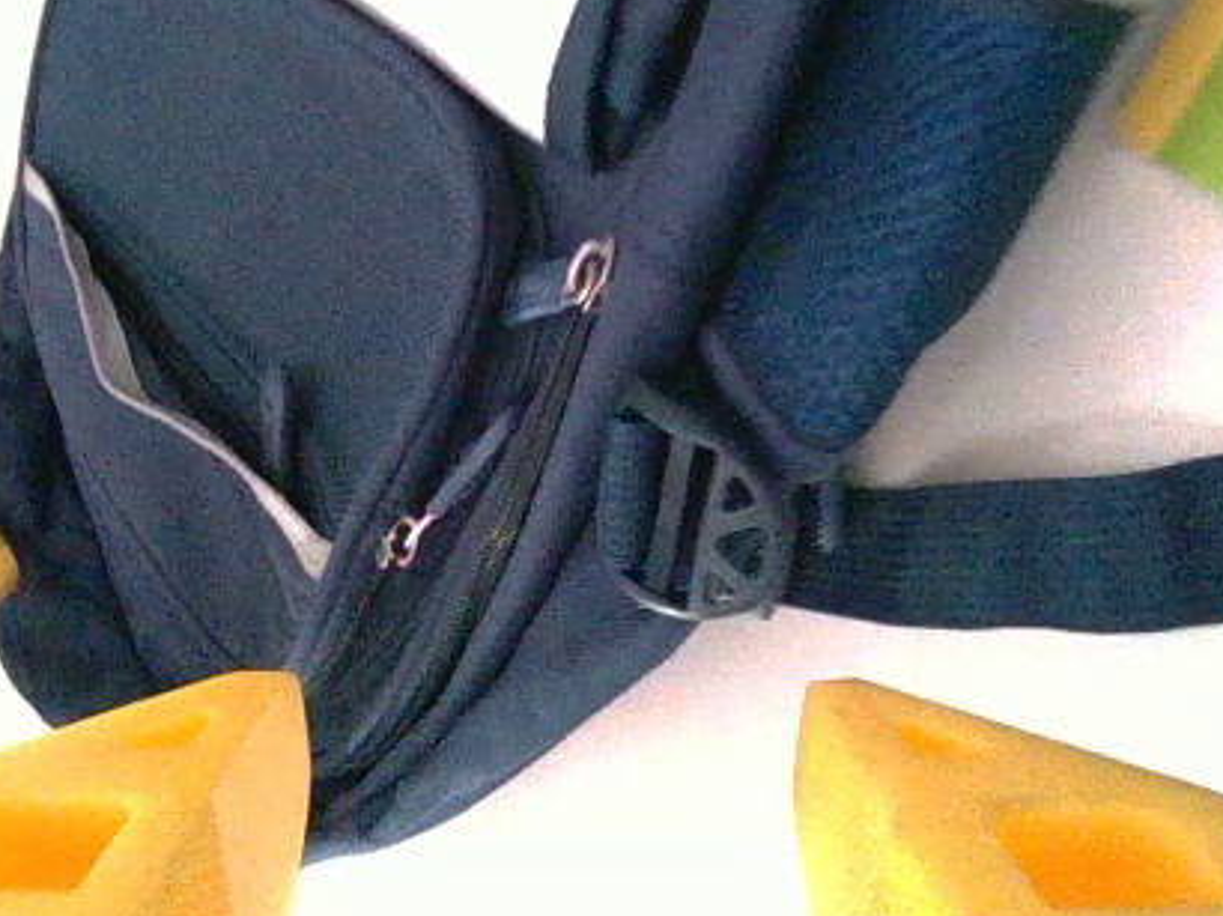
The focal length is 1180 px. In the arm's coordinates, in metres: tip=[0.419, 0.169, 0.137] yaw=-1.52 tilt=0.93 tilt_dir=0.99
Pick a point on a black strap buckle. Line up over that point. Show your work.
Black strap buckle: at (717, 547)
Spot straight below the gripper: (1128, 553)
Error right in the image ≈ -0.044 m
Error up in the image ≈ -0.001 m
Image right, in the arm's axes = (cos(yaw), sin(yaw)) = (cos(-1.52), sin(-1.52)) = (0.051, -0.999)
Image up, in the arm's axes = (-sin(yaw), cos(yaw)) = (0.999, 0.051)
Move = error right · image right + error up · image up = -0.044 · (0.051, -0.999) + (-0.001) · (0.999, 0.051) = (-0.003, 0.044) m
New position = tip + move = (0.419, 0.169) + (-0.003, 0.044) = (0.416, 0.213) m
Length of the move = √((-0.003)² + 0.044²) = 0.044 m
Lined up before the move (within 0.02 m)? 0.044 ≥ 0.02, so no
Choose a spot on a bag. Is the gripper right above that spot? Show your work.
Bag: at (592, 4)
Spot straight below the gripper: (1128, 553)
Error right in the image ≈ -0.070 m
Error up in the image ≈ 0.087 m
Image right, in the arm's axes = (cos(yaw), sin(yaw)) = (cos(-1.52), sin(-1.52)) = (0.051, -0.999)
Image up, in the arm's axes = (-sin(yaw), cos(yaw)) = (0.999, 0.051)
Move = error right · image right + error up · image up = -0.070 · (0.051, -0.999) + 0.087 · (0.999, 0.051) = (0.083, 0.074) m
New position = tip + move = (0.419, 0.169) + (0.083, 0.074) = (0.502, 0.243) m
Length of the move = √(0.083² + 0.074²) = 0.111 m
Lined up (within 0.02 m)? 0.111 ≥ 0.02, so no
